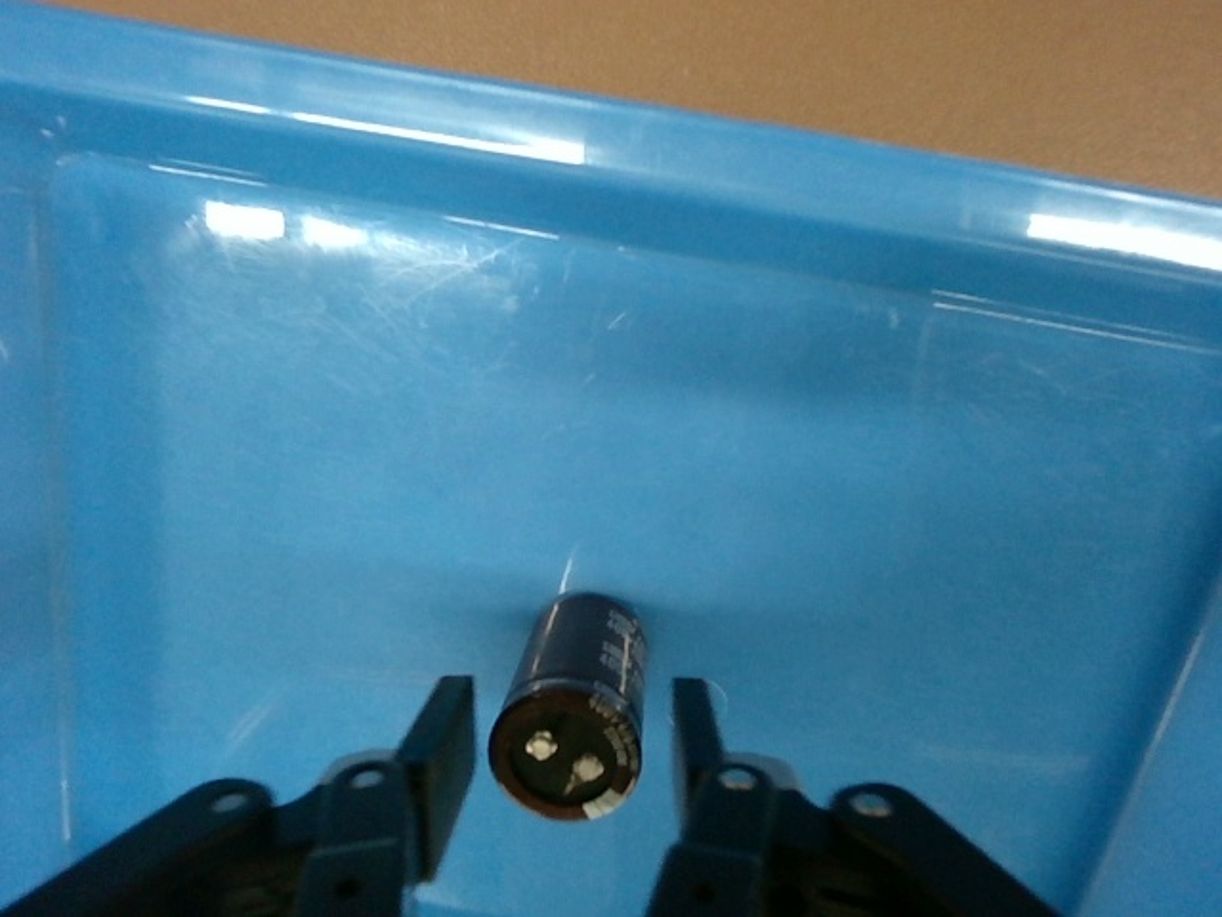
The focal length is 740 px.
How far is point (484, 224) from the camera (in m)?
0.164
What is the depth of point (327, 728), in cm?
20.1
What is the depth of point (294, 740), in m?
0.203
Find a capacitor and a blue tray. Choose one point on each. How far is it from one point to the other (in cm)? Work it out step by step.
Capacitor: pixel (571, 711), depth ≈ 13.8 cm
Blue tray: pixel (804, 211), depth ≈ 13.5 cm
Difference in the image plane ≈ 10.2 cm
Depth difference = 13.8 - 13.5 = 0.3 cm
Distance = √(difference in the image plane² + depth difference²) = √(10.2² + 0.3²) = 10.2 cm
